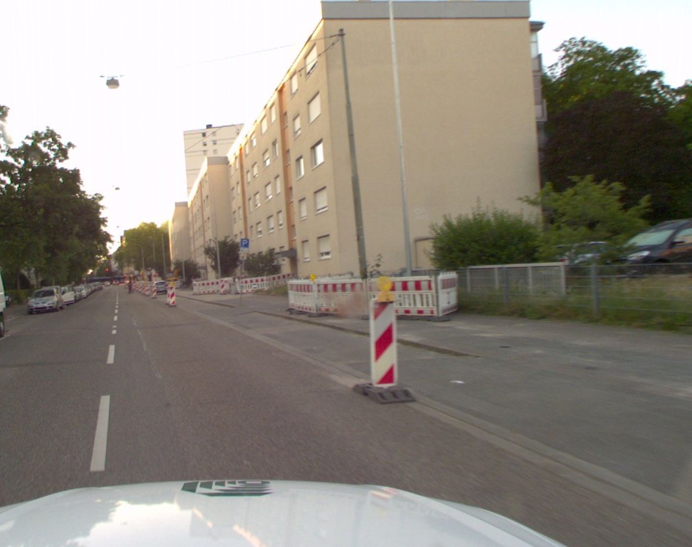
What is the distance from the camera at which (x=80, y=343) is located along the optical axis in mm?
12733

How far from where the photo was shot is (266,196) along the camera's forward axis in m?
46.9

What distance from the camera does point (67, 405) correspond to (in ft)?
20.6

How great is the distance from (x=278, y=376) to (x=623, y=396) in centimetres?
419

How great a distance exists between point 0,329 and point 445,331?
1269 cm

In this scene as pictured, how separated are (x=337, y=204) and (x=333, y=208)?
23.4 inches

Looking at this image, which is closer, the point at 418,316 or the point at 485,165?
the point at 418,316

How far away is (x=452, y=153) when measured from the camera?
32.7m

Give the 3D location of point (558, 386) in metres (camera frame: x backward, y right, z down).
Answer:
(-6.99, 2.32, 1.29)

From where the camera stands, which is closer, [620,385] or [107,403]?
[107,403]

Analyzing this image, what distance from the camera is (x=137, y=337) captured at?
14056mm

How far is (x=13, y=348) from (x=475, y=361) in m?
10.3

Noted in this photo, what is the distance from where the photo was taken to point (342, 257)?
1198 inches

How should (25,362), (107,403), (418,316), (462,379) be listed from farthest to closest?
(418,316) → (25,362) → (462,379) → (107,403)

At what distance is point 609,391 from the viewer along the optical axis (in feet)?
21.9

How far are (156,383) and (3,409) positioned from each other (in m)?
2.25

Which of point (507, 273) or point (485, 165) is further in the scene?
point (485, 165)

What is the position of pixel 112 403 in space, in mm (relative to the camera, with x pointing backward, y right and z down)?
(-6492, -3022, 1667)

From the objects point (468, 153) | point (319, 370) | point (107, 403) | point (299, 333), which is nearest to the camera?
point (107, 403)

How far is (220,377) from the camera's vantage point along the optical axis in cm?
813

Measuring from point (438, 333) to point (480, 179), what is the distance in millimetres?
23057

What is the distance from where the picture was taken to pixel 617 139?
118ft

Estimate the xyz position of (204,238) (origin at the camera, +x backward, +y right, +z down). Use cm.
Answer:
(-7611, -2091, -506)
